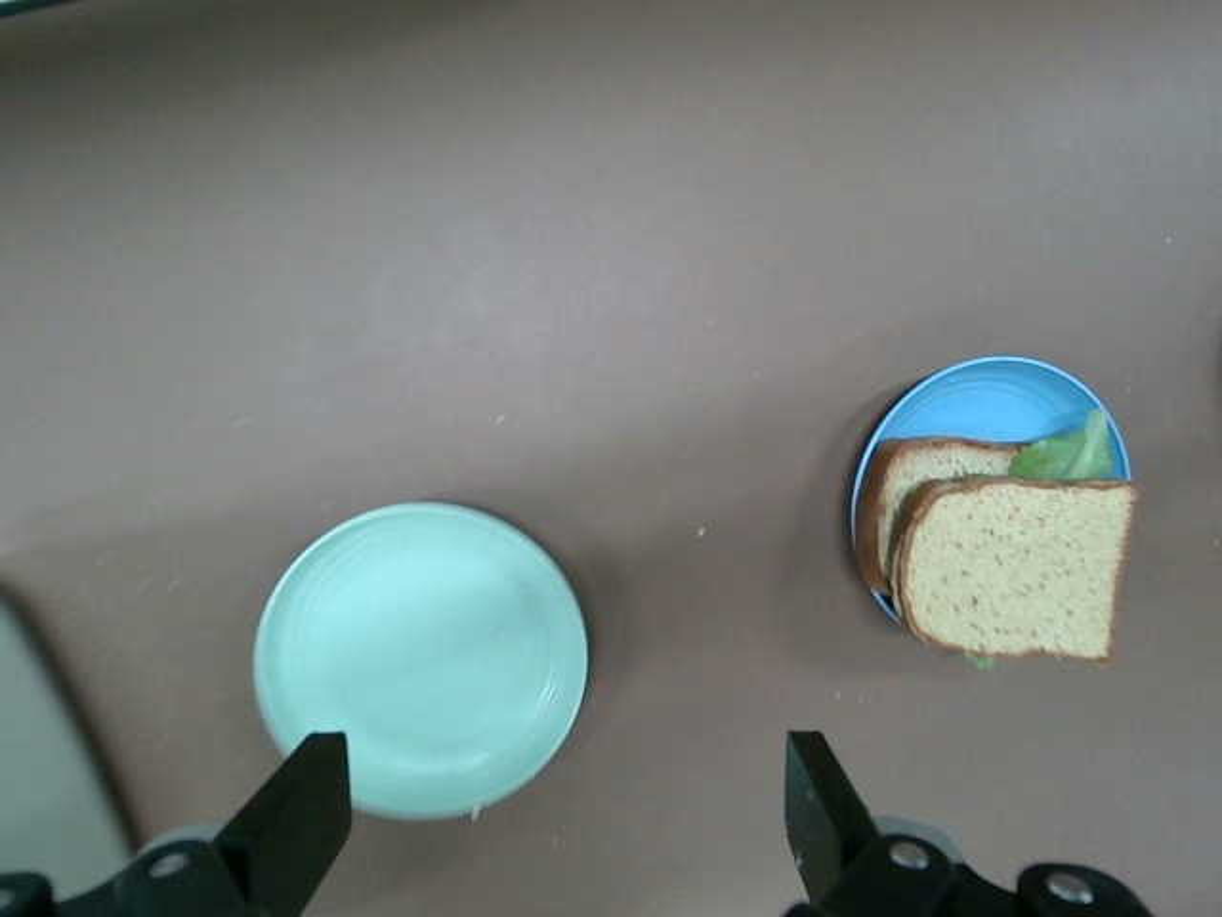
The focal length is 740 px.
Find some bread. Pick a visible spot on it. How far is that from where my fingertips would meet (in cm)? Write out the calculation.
Where the fingertips would meet: at (570, 746), depth ≈ 16.4 cm
Bread: at (1007, 564), depth ≈ 44.4 cm
Forward = object depth − fingertip depth = 44.4 − 16.4 = 28.0 cm
Right of the fingertips ≈ 24.6 cm
Down from the fingertips ≈ -0.3 cm
Total distance = √(forward² + right² + down²) = √(28.0² + 24.6² + (-0.3)²) = 37.3 cm
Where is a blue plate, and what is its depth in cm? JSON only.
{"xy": [995, 400], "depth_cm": 49.5}
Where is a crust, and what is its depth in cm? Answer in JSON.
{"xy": [927, 491], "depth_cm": 43.8}
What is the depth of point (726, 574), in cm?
49.2
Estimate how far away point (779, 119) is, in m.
0.462
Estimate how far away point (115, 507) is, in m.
0.441
